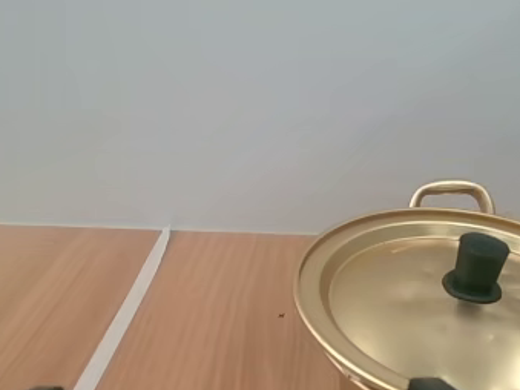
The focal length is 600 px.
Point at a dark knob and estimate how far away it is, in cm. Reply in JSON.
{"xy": [480, 257], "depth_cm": 26.6}
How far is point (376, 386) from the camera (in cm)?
22.9
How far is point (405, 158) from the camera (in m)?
0.46
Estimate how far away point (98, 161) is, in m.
0.47
